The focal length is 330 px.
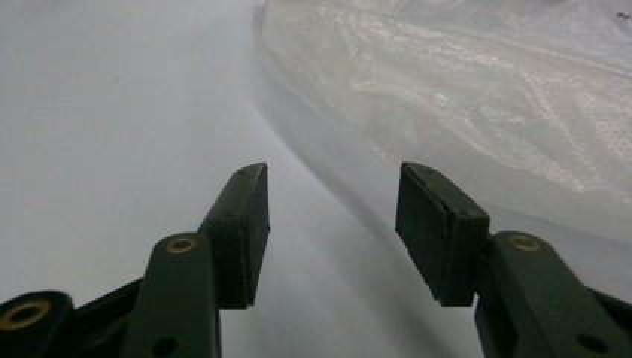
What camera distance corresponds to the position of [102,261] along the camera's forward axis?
13.9 cm

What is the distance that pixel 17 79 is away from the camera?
21.0 cm

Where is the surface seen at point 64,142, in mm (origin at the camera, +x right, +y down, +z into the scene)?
(-138, -20, 177)

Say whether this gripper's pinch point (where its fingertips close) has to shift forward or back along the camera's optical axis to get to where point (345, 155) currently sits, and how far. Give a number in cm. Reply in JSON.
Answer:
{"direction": "forward", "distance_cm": 3.4}

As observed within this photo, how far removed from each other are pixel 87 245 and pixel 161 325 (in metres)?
0.124

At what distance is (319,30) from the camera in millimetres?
115

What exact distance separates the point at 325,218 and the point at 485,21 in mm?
135

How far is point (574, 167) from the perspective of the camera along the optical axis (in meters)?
0.082

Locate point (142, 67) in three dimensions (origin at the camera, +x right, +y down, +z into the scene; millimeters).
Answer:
(-106, -68, 197)

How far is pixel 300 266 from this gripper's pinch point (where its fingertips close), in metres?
0.034

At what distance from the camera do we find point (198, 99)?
177 mm

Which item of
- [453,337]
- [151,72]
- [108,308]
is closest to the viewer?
[108,308]

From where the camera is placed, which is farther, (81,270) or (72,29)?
(72,29)

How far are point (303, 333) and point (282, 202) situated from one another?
5.3 cm

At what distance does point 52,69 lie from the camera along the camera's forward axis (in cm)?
21.0

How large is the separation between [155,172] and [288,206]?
0.071m

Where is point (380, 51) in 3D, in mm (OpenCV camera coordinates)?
(21, -40, 102)

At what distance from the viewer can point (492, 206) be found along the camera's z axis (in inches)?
4.60

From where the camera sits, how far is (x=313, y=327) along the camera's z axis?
11.5 centimetres

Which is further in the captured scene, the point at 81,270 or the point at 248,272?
the point at 81,270

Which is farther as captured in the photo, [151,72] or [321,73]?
[151,72]

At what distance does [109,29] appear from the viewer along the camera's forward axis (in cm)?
22.2

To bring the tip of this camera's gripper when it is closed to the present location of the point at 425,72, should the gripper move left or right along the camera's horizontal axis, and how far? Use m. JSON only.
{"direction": "right", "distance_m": 0.024}

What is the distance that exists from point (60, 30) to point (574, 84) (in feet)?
0.989

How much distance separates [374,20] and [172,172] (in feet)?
0.371

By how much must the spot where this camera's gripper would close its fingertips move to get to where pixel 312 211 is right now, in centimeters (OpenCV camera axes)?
(-1.0, 0.7, 2.4)

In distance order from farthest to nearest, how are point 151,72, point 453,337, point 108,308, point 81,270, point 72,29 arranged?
1. point 72,29
2. point 151,72
3. point 81,270
4. point 453,337
5. point 108,308
